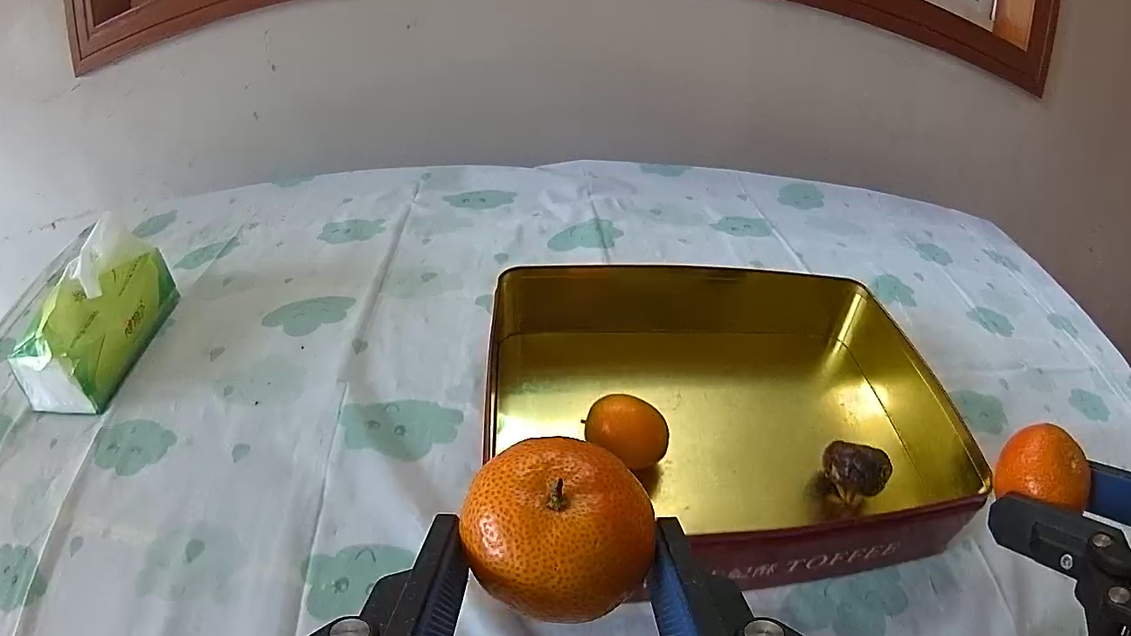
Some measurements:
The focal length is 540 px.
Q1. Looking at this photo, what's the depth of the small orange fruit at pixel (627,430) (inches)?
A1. Roughly 9 inches

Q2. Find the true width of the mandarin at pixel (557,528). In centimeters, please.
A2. Roughly 4 centimeters

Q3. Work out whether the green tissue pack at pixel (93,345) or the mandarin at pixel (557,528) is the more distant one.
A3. The green tissue pack

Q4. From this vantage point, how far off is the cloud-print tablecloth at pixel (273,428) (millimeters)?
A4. Roughly 272 millimeters

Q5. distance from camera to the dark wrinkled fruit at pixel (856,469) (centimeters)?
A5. Roughly 23 centimeters

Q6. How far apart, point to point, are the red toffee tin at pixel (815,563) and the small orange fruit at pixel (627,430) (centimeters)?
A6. Roughly 10 centimeters

